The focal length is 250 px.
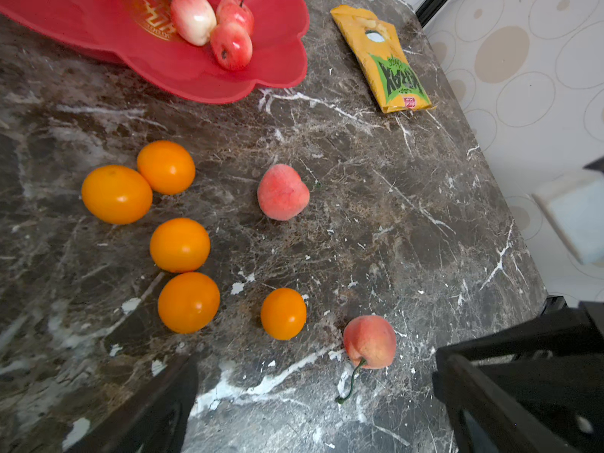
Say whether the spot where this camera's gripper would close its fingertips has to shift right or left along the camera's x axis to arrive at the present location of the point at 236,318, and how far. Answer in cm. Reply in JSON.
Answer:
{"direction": "left", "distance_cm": 5.3}

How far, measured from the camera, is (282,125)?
269 millimetres

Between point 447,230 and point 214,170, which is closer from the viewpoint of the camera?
point 214,170

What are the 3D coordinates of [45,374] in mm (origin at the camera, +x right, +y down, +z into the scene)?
(-127, 69, 135)

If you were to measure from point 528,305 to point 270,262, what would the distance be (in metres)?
0.499

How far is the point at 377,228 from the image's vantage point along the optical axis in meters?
0.292

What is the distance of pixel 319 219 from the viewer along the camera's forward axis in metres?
0.253

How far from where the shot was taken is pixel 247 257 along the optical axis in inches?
8.04

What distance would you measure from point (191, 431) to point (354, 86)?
0.396 meters

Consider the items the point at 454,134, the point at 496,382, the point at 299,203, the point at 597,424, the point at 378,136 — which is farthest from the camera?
the point at 454,134

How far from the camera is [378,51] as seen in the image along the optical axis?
0.384 metres

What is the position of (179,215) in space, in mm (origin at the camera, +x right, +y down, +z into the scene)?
(-87, -7, 190)

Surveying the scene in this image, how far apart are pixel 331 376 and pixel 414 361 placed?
0.349ft

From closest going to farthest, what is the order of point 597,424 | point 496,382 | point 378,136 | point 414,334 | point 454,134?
point 597,424
point 496,382
point 414,334
point 378,136
point 454,134

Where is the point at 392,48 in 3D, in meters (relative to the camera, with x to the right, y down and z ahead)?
(0.156, -0.285, 0.425)

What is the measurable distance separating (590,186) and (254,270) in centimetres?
19.2

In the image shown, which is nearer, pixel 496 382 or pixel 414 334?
pixel 496 382

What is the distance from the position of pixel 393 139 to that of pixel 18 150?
1.243 feet

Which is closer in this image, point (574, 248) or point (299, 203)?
point (574, 248)

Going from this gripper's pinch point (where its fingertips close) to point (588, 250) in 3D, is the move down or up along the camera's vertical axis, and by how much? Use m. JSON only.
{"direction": "up", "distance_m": 0.041}

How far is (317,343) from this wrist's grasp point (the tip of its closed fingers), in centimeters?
12.3

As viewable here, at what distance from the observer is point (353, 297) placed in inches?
9.59

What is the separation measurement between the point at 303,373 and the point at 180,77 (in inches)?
9.81

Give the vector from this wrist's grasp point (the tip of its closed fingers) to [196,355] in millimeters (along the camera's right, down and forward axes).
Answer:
(-74, 27, 72)

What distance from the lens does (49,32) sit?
5.40 inches

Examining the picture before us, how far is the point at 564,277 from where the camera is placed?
0.520 meters

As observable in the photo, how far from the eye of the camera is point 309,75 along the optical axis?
31.8cm
